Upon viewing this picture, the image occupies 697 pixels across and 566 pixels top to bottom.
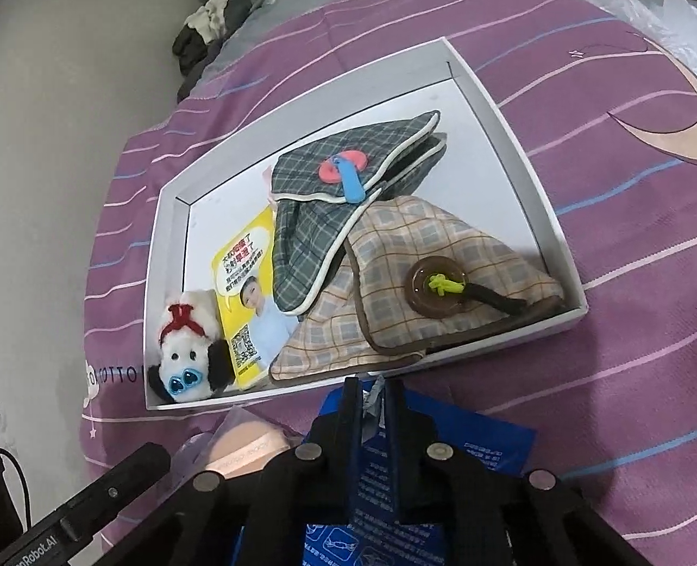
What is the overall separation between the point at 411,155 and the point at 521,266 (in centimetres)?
8.9

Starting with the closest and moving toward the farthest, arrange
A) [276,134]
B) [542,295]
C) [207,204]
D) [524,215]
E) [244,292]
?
[542,295] → [524,215] → [244,292] → [276,134] → [207,204]

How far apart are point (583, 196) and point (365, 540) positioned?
189 mm

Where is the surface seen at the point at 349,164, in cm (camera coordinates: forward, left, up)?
(14.3, 0.0, 5.3)

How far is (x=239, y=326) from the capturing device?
19.3 centimetres

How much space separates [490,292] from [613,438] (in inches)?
3.45

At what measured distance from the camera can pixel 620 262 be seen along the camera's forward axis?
0.392ft

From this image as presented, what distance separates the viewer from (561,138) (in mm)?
148

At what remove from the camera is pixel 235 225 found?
249mm

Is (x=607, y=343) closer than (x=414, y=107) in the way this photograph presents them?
Yes

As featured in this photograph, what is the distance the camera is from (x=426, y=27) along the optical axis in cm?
20.0

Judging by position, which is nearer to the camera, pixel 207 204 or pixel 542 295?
pixel 542 295

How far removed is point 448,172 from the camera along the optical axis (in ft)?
0.590

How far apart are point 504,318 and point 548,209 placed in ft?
0.160

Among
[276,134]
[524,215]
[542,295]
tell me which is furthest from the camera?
[276,134]

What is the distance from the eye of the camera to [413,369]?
0.458 ft

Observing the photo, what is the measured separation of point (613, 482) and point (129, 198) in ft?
1.593

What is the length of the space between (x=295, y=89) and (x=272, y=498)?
0.277 metres

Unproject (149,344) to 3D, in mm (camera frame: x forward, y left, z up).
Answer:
(213, 148, -43)

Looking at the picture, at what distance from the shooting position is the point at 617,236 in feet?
0.403

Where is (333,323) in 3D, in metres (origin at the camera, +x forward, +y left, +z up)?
(0.138, 0.006, -0.017)

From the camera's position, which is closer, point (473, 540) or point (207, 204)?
point (473, 540)

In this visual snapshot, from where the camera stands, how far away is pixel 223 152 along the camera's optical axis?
243mm
